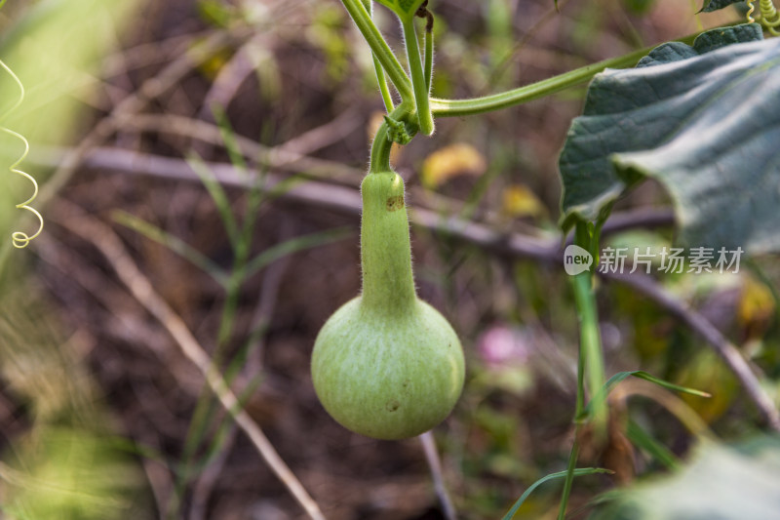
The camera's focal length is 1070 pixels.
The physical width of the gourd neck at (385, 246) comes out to 0.9 in.
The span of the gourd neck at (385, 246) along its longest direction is 2.5 in.
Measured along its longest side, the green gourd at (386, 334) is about 4.7 in.
